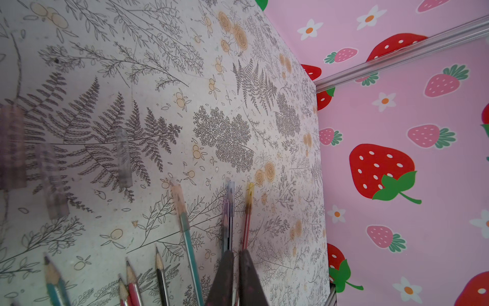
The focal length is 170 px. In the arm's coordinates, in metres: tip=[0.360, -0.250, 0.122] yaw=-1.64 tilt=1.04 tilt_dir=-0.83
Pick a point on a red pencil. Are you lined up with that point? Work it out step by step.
Red pencil: pixel (135, 294)
Where the gripper would land, going straight down: (153, 232)
Error right in the image ≈ -0.011 m
Error up in the image ≈ -0.046 m
Image right, in the arm's axes = (cos(yaw), sin(yaw)) = (cos(-1.64), sin(-1.64)) = (-0.069, -0.998)
Image up, in the arm's axes = (-sin(yaw), cos(yaw)) = (0.998, -0.069)
Move = error right * image right + error up * image up = -0.011 * (-0.069, -0.998) + (-0.046) * (0.998, -0.069) = (-0.045, 0.014) m
Target = tip + move = (0.360, -0.250) + (-0.045, 0.014) = (0.315, -0.236) m
Length of the move = sqrt((-0.045)^2 + 0.014^2) = 0.047 m
Lined up (within 0.02 m)? 0.047 >= 0.02, so no
